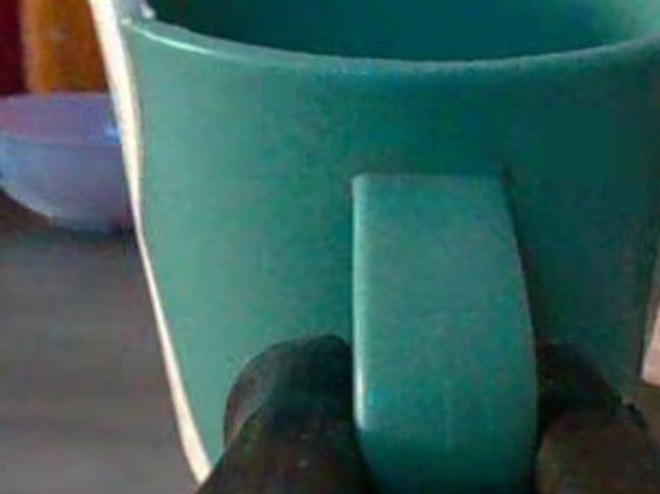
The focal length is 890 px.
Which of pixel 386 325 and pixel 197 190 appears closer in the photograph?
pixel 386 325

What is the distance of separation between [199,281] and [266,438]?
0.047m

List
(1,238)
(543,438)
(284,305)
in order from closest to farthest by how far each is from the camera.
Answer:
(543,438), (284,305), (1,238)

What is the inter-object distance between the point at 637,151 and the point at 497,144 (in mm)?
21

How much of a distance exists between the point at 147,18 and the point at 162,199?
0.071ft

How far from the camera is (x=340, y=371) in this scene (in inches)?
3.20

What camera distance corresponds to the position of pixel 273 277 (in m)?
0.104

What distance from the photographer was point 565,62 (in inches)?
3.53

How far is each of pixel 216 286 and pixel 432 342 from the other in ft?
0.149

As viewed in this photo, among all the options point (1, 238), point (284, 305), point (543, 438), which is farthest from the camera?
point (1, 238)

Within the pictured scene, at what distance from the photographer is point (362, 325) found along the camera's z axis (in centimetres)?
7.7

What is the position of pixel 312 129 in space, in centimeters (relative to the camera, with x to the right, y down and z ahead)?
(-0.2, -1.2, 9.2)

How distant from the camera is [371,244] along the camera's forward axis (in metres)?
0.084

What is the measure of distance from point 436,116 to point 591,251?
0.028m

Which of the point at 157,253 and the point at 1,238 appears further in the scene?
the point at 1,238

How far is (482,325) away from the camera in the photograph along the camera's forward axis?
0.242 feet

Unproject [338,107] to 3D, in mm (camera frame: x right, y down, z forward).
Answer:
(1, -14, 90)

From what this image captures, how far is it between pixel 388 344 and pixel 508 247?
1.7 centimetres

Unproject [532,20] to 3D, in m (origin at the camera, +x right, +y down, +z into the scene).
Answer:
(0.036, -0.040, 0.161)

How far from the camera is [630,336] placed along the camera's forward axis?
0.123m

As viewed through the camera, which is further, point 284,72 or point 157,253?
point 157,253

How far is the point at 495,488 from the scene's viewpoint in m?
0.069

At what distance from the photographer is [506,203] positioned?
0.089 m
